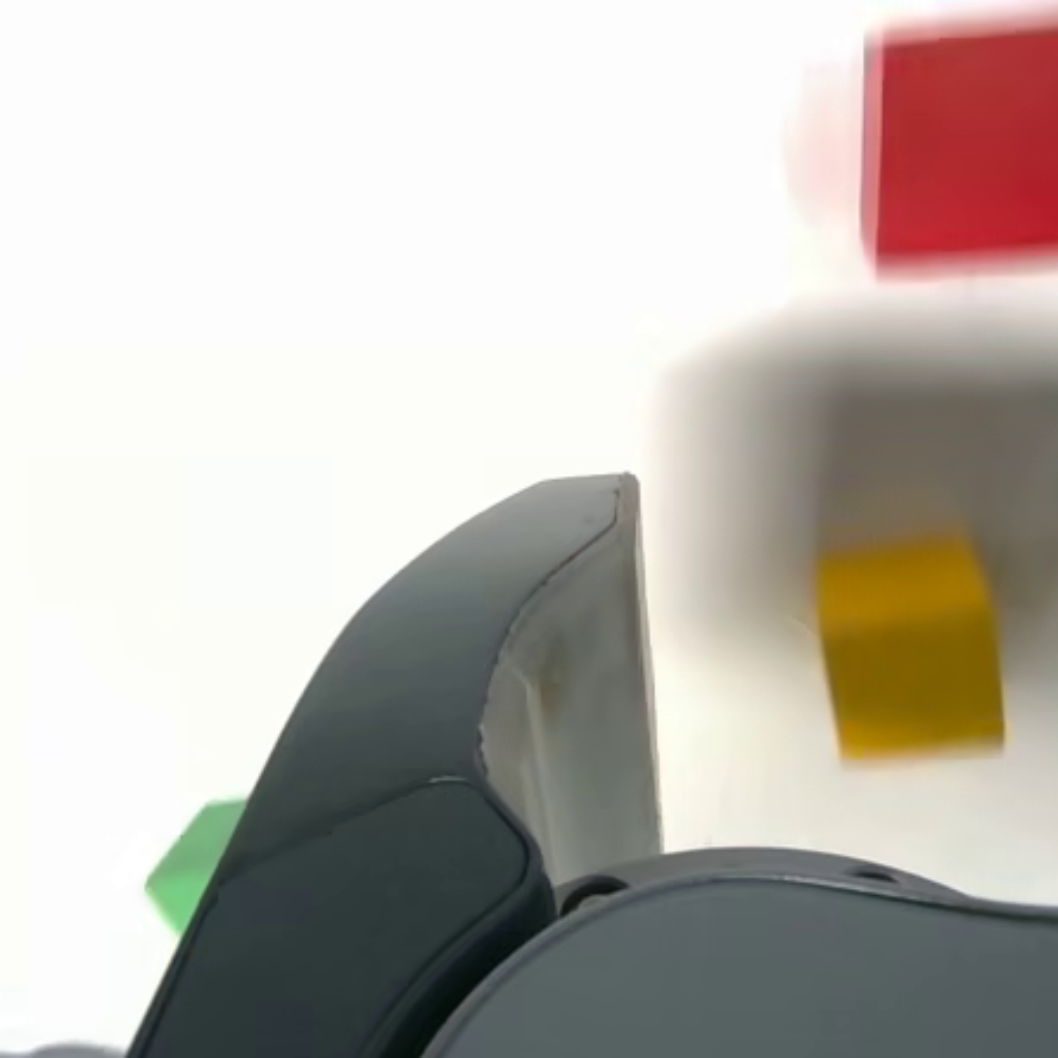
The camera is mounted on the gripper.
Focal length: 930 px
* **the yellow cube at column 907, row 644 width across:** 41 mm
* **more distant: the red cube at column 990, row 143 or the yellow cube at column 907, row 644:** The yellow cube
